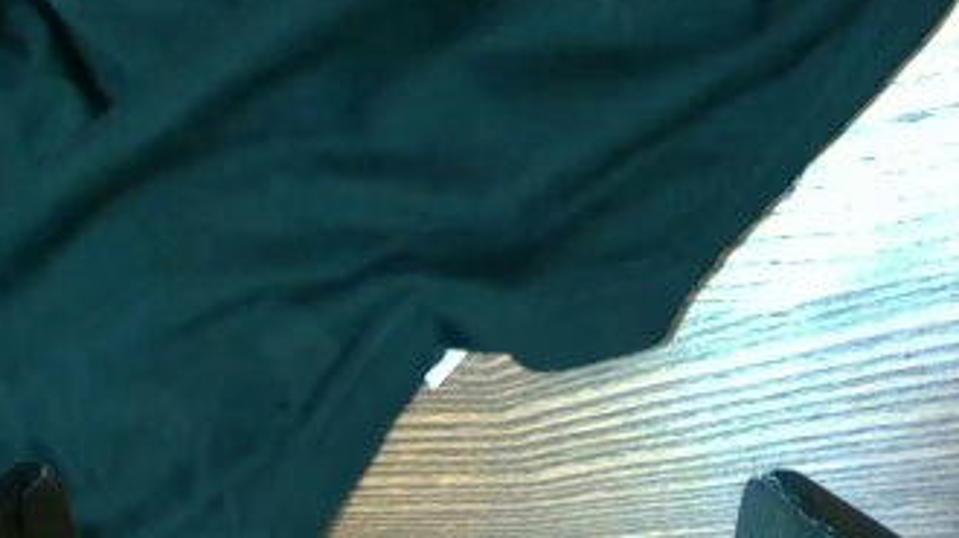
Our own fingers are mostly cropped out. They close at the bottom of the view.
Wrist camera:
| end effector to the dark fabric located at [393, 79] axial | 23.8 centimetres |
| L/R offset from the jaws to the dark fabric located at [393, 79] | left by 0.4 centimetres |
